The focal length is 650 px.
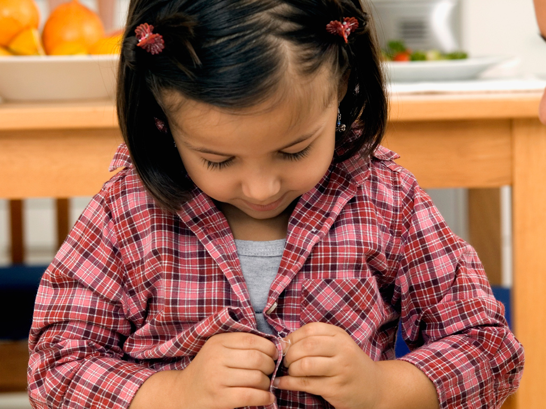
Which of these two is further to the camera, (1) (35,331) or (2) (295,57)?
(1) (35,331)

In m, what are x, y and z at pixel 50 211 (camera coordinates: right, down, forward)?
(-1.06, 0.03, 3.10)

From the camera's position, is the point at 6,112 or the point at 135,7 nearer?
the point at 135,7

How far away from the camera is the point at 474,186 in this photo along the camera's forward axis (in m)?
0.96

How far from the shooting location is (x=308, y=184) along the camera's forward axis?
68cm

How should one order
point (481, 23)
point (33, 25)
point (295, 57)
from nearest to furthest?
point (295, 57) < point (33, 25) < point (481, 23)

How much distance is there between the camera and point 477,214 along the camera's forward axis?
1742 millimetres

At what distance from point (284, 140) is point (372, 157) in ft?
0.74

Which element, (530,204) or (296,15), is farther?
(530,204)

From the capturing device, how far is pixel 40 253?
3.12 m

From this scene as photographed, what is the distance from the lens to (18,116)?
0.90 metres

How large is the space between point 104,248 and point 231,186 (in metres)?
0.21

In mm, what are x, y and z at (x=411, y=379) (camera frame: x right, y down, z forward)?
(159, 201, 744)

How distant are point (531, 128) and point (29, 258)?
265 centimetres

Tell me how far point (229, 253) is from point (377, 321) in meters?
0.20

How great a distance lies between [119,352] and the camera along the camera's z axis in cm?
80

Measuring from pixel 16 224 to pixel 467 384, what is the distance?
61.2 inches

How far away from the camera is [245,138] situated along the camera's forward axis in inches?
24.2

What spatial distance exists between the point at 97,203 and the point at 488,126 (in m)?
0.56

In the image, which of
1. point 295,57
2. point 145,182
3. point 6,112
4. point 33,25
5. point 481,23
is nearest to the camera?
point 295,57

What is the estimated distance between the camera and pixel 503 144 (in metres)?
0.94

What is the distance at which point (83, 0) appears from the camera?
2.79 metres

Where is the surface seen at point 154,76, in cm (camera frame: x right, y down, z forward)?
(-12, -13, 65)
